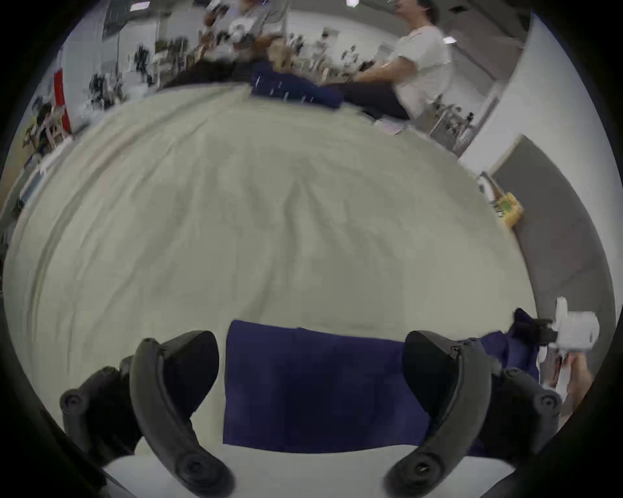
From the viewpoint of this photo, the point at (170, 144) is 22 centimetres away.
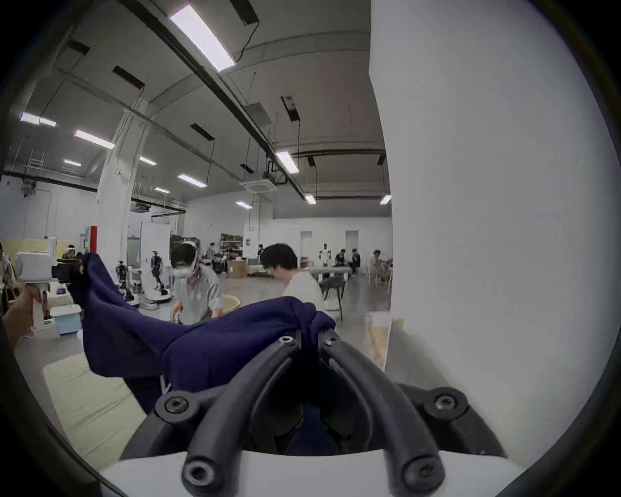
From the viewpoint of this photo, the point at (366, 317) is 314 centimetres away.
